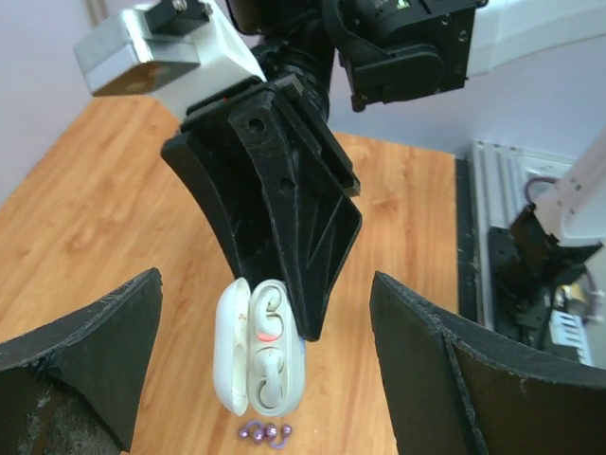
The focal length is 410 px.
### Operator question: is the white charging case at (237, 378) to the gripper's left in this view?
Yep

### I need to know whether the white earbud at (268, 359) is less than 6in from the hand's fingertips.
Yep

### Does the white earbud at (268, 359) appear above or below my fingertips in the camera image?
Below

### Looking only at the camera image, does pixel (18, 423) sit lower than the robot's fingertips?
Yep

